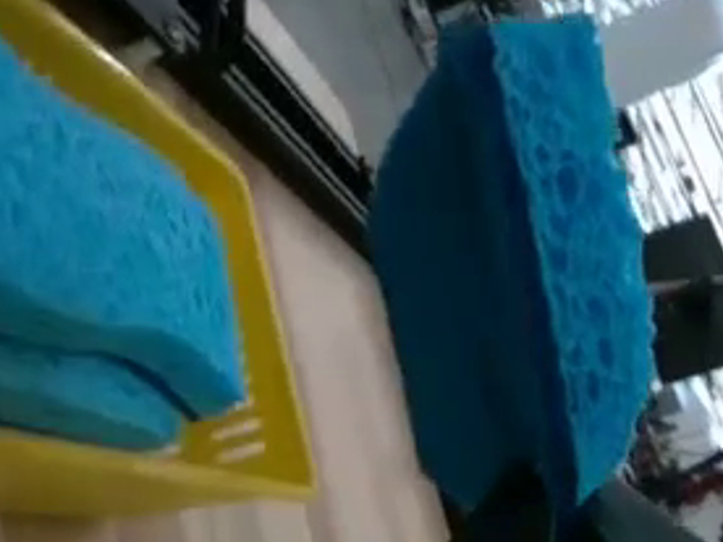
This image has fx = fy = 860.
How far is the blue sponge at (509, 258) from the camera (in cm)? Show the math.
Actual size: about 5.5 cm
Edge pixels: (460, 29), (565, 513)
Size in pixels = sqrt((565 - 460)^2 + (513 - 29)^2) = 495 px
Distance = focal length * actual size / size in pixels = 860 * 5.5 / 495 = 9.6 cm
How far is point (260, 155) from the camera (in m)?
0.48
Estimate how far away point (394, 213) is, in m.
0.12
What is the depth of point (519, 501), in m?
0.09
